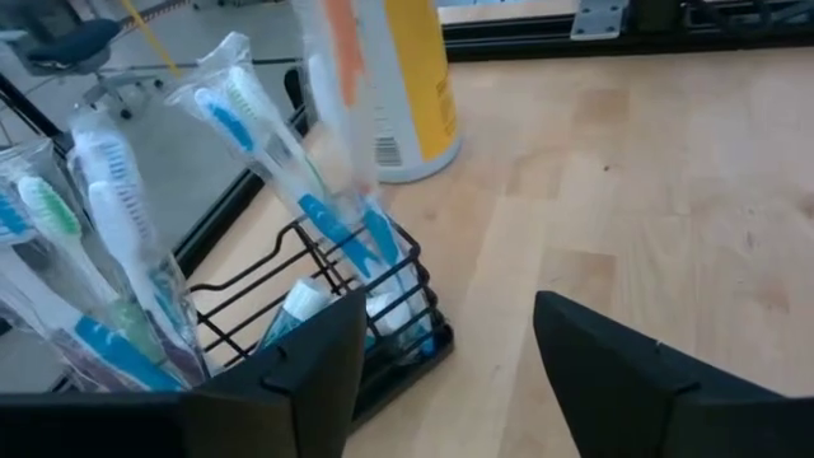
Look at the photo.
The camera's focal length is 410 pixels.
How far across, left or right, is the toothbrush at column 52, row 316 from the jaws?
Left 5.7 in.

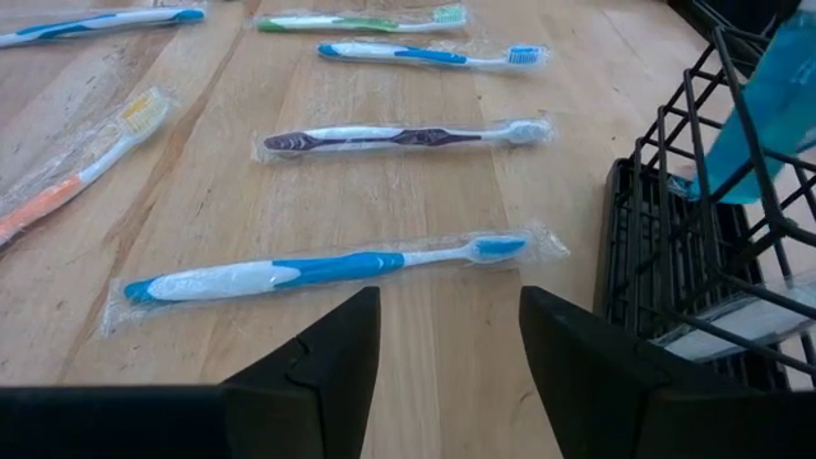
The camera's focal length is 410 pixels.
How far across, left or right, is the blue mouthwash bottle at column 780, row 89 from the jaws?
Right 5.2 in.

